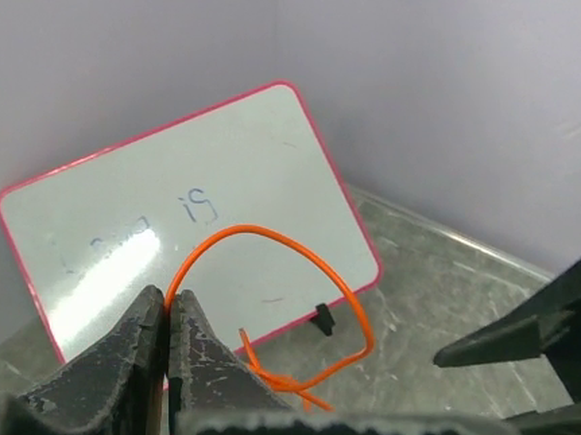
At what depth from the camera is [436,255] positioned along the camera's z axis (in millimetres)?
883

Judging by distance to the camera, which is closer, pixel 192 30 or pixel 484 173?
pixel 192 30

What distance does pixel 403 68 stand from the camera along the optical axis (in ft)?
2.852

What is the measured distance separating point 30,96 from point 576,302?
1.893 ft

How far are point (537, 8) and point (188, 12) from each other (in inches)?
16.83

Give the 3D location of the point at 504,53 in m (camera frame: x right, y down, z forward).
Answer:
(0.260, -0.203, 0.775)

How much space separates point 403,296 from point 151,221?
0.358 metres

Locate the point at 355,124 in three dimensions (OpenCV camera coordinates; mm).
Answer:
(100, -150, 974)

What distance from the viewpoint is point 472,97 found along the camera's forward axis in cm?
83.3

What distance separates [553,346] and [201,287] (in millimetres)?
444

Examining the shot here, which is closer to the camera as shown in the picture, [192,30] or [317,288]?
[317,288]

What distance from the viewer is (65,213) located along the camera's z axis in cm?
67.5

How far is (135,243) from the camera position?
0.696m

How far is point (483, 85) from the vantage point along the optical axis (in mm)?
815

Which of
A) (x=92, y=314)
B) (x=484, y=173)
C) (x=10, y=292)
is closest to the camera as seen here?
(x=92, y=314)

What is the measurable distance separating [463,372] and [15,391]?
1.814 ft

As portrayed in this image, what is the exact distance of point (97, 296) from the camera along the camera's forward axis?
0.671 metres

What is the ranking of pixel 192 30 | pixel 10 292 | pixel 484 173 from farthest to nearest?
pixel 484 173
pixel 192 30
pixel 10 292

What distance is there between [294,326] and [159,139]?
0.988 ft

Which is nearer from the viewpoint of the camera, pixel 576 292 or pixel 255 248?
pixel 576 292

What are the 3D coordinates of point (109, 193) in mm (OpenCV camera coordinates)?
(-223, -30, 696)

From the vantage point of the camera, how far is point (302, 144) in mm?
786

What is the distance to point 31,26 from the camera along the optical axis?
60.8 centimetres
